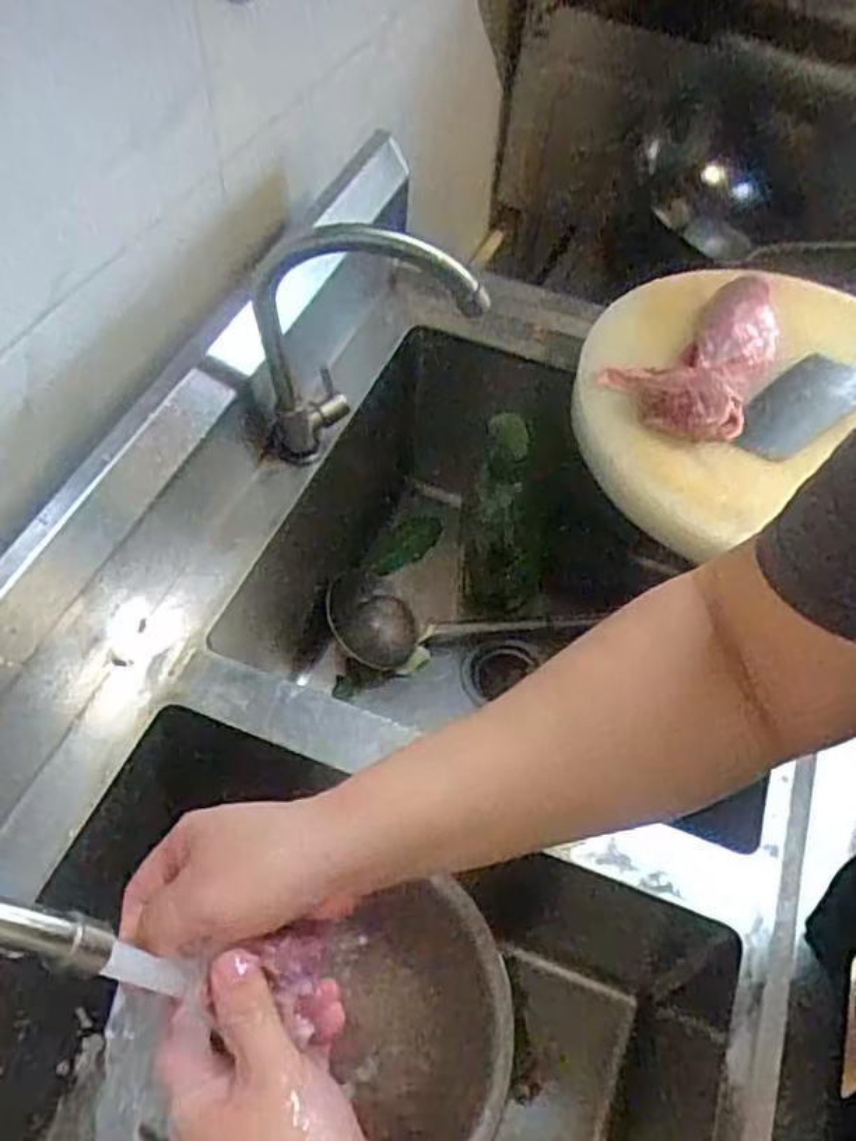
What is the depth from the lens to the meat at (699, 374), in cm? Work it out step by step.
Edges: (602, 386), (761, 274)
Actual span parallel to the image plane ~ 18.2 cm
Apparent span = sqrt((761 - 602)**2 + (386 - 274)**2) = 194 px
Focal length ~ 840 px
Distance from the camera = focal length * actual span / apparent span = 840 * 18.2 / 194 = 78.8 cm
